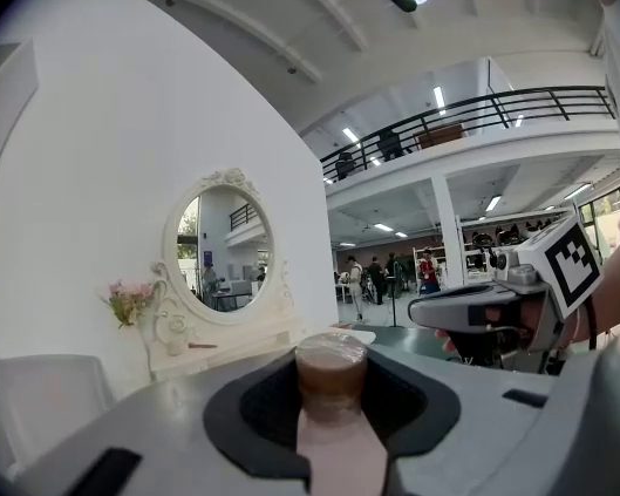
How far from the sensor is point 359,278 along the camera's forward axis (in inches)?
164.39

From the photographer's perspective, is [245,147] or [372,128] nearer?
[245,147]

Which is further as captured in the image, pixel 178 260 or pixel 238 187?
pixel 238 187

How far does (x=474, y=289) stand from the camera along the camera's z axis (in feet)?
0.490

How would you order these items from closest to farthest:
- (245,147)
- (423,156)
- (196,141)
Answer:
1. (196,141)
2. (245,147)
3. (423,156)

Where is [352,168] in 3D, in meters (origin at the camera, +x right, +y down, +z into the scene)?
(0.832, -1.629, 3.390)

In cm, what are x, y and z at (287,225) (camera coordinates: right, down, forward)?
(-13.4, -13.4, 105.9)

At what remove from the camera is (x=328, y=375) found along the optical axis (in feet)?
0.238

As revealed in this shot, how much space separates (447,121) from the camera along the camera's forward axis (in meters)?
2.374

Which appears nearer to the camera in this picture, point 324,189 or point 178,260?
point 178,260

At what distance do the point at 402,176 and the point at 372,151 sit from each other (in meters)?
1.014

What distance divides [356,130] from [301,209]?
12.963 feet

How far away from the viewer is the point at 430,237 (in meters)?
4.432

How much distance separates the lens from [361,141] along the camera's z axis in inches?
133.66

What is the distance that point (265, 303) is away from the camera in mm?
852

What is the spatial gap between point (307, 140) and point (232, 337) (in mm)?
4780

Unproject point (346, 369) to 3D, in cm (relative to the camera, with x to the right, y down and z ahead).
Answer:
(1.7, 5.9, 7.4)

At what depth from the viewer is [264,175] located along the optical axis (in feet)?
3.213

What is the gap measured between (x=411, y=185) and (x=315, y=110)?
274.0cm

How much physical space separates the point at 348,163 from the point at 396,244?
2.773 m

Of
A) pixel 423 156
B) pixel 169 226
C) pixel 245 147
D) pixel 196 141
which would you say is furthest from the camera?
pixel 423 156

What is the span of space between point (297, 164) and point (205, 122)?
0.671 m

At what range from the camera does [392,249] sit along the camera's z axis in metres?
4.788
